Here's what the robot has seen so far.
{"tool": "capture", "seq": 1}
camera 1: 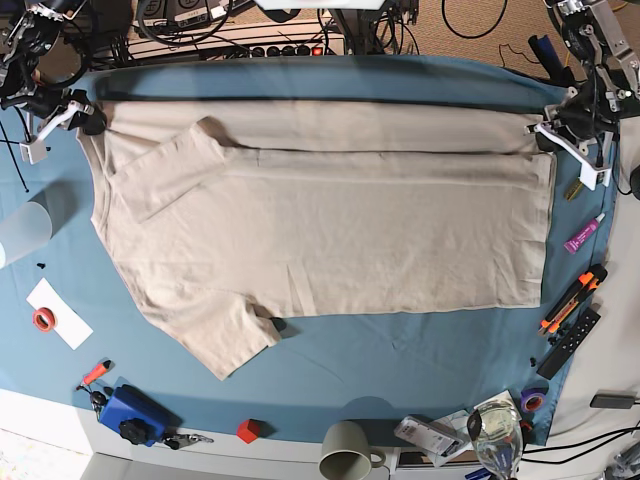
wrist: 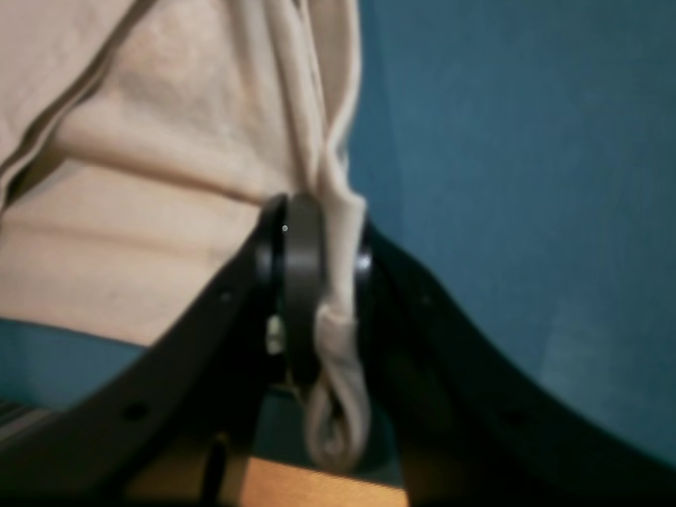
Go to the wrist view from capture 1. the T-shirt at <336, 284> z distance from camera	93 millimeters
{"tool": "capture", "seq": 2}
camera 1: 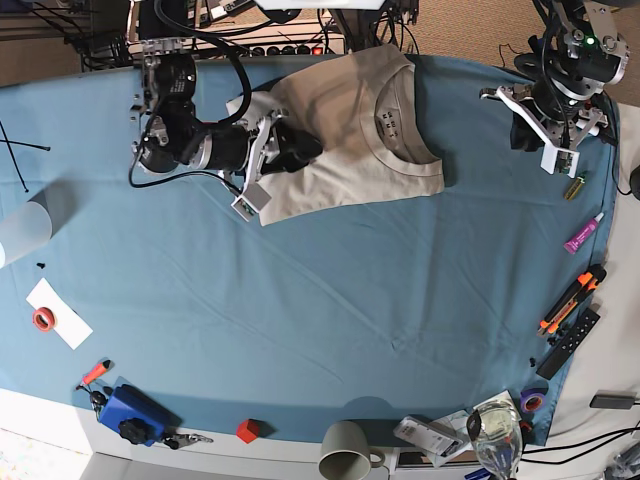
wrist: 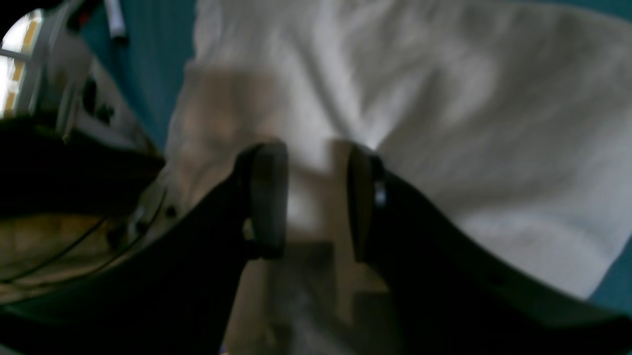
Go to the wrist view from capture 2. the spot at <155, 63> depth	250 millimeters
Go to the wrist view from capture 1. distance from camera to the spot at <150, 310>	147 millimeters
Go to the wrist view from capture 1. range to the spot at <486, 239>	114 millimeters
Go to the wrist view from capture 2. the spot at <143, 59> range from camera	264 millimeters
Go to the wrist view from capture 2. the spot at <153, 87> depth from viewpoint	250 millimeters
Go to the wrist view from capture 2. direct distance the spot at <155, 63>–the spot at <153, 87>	22 millimeters
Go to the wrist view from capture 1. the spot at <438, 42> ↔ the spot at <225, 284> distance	81 millimeters
